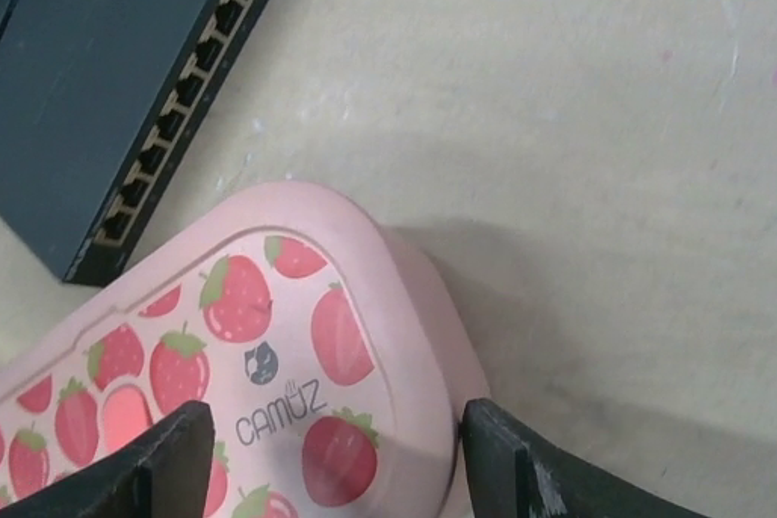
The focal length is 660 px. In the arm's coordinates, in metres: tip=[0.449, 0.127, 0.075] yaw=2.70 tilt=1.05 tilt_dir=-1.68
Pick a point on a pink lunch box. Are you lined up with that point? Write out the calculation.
Pink lunch box: pixel (283, 319)
Going straight down, the gripper lands at: (342, 428)
Offset right in the picture: about -0.016 m
Offset up in the picture: about 0.026 m
Picture right, in the arm's axes = (cos(yaw), sin(yaw)) = (cos(2.70), sin(2.70)) = (-0.904, 0.427)
Picture up, in the arm's axes = (-sin(yaw), cos(yaw)) = (-0.427, -0.904)
Move = offset right * picture right + offset up * picture up = -0.016 * (-0.904, 0.427) + 0.026 * (-0.427, -0.904) = (0.003, -0.030) m
Goal = tip + move = (0.449, 0.127) + (0.003, -0.030) = (0.452, 0.097) m
Length of the move = sqrt(0.003^2 + (-0.030)^2) = 0.030 m
Lined up (within 0.02 m)? 0.030 >= 0.02, so no
